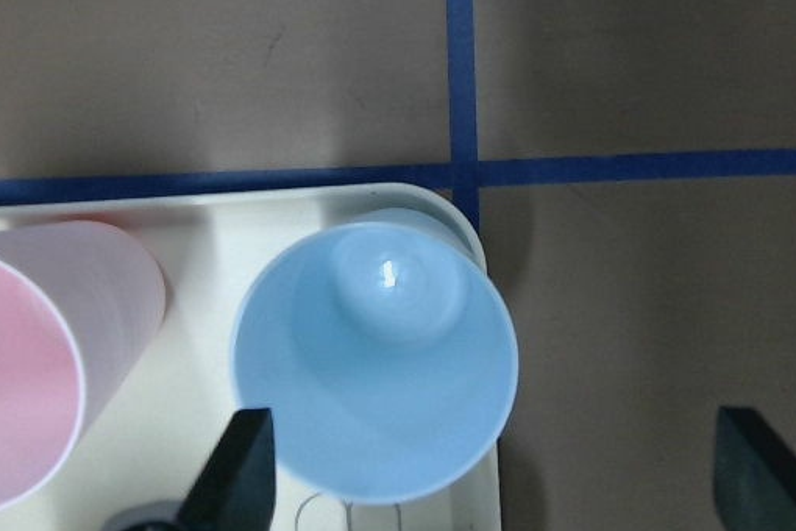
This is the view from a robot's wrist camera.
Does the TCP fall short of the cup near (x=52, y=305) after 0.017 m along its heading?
yes
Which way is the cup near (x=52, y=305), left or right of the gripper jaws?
left
